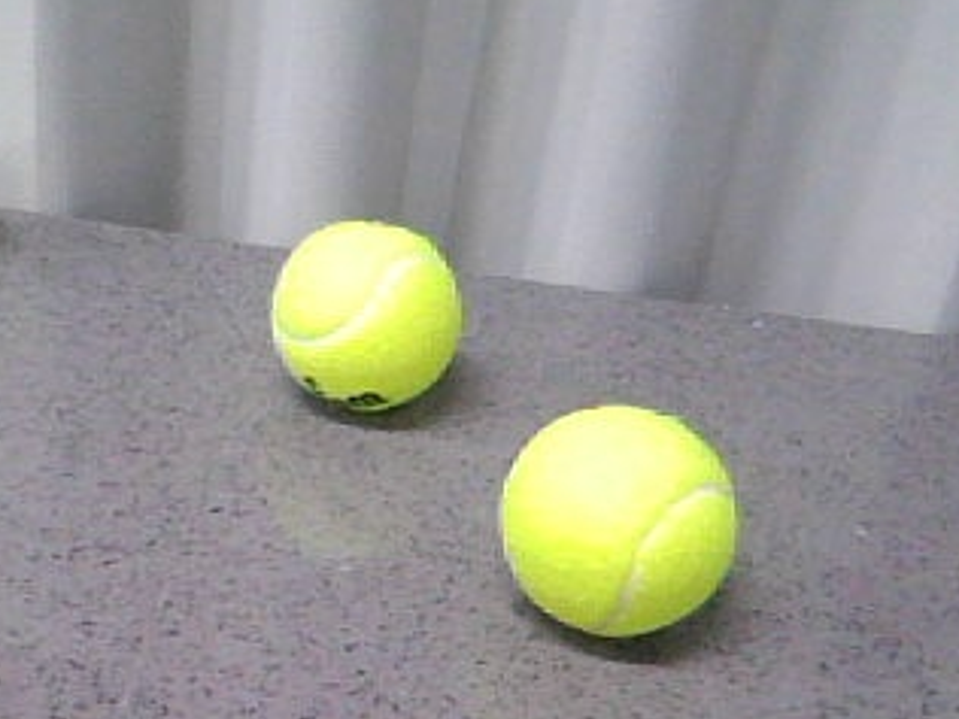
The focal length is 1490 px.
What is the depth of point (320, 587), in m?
0.446
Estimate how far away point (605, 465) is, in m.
0.408
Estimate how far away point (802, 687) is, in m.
0.427
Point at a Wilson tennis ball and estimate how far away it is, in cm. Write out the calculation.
Position in the image: (365, 313)
Opposite edges: (365, 222), (365, 411)
Apparent span = 411 − 222 = 189 px
Actual span ≈ 6.5 cm
Depth = focal length × actual span / apparent span = 1490 × 6.5 / 189 = 51.2 cm
